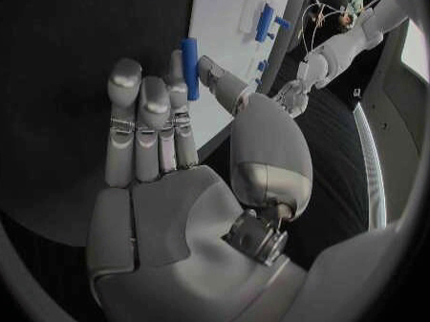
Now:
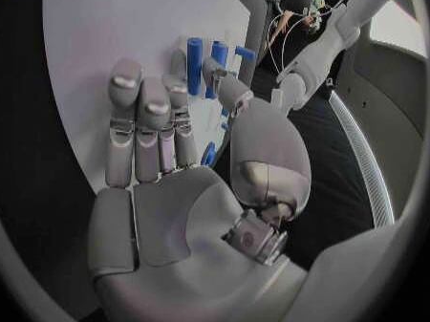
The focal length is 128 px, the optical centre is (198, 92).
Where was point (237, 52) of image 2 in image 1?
[276, 20]
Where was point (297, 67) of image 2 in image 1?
[323, 50]
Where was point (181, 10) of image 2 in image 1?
out of view
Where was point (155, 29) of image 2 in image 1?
out of view
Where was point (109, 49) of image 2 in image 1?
out of view
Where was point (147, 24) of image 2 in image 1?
out of view
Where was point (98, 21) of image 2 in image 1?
out of view
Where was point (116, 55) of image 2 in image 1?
out of view
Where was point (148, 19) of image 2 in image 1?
out of view
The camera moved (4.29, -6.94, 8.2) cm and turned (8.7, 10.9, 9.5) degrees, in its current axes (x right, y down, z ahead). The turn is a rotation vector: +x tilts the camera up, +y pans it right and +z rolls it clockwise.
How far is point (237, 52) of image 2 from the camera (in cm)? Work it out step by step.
Match in image 1: (276, 20)
Lens distortion: too large to triangulate
Estimated depth ≈ 25.7 cm
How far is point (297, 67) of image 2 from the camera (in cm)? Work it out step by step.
Match in image 1: (323, 50)
Lens distortion: too large to triangulate
Estimated depth ≈ 33.2 cm
